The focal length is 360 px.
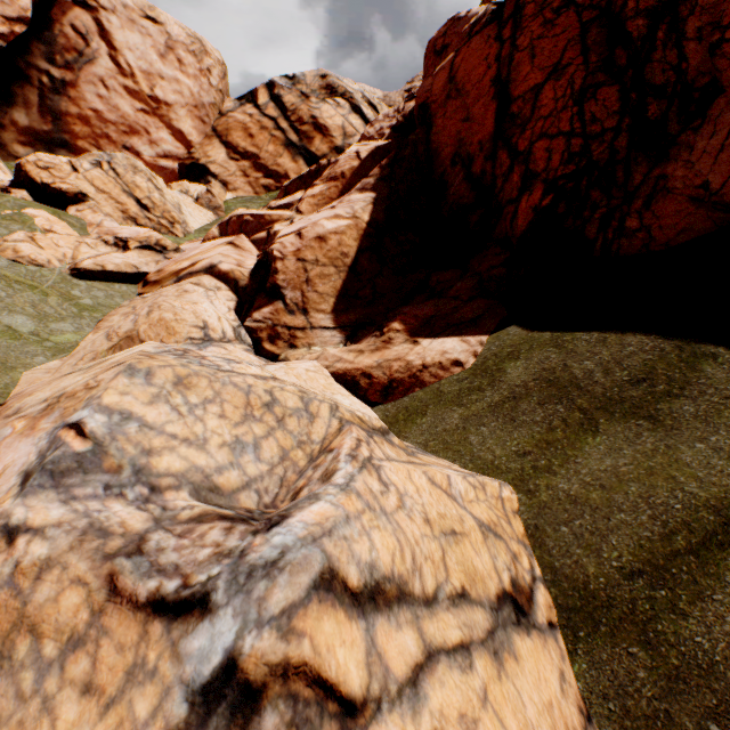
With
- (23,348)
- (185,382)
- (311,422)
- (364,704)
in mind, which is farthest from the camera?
(23,348)

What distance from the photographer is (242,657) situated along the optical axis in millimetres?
2596

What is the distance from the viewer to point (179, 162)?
35.5 meters

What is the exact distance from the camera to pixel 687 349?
29.2 feet

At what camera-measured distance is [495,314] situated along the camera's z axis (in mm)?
12883

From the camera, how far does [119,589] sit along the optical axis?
2762mm

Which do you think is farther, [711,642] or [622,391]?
[622,391]

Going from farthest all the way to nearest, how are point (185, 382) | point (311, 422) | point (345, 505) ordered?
1. point (311, 422)
2. point (185, 382)
3. point (345, 505)

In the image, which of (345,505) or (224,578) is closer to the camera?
(224,578)

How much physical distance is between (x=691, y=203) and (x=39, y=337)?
74.4 feet

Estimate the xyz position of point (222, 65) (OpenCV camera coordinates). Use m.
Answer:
(-15.04, -31.71, 38.66)

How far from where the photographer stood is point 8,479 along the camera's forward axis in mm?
3432

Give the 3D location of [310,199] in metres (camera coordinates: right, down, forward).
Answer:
(-3.11, -9.51, 20.92)

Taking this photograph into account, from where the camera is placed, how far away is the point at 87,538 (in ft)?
9.78

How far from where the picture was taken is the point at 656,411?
8.35 meters

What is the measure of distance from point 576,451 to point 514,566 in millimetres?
3565

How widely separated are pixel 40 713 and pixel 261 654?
4.55 ft

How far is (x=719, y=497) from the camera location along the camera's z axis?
6703mm

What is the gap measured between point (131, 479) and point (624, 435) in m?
9.51

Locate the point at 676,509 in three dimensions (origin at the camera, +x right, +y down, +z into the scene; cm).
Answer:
(586, 271, 686)

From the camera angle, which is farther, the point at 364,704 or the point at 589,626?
the point at 589,626

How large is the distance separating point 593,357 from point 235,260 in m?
15.5

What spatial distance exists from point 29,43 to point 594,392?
1684 inches
